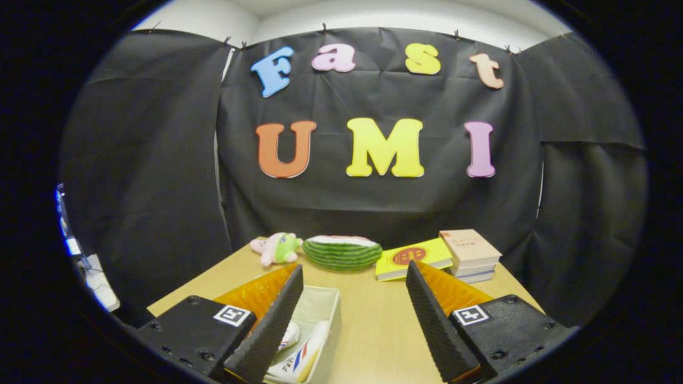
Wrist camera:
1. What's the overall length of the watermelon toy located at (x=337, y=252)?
274 millimetres
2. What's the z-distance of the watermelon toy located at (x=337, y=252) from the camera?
651 millimetres
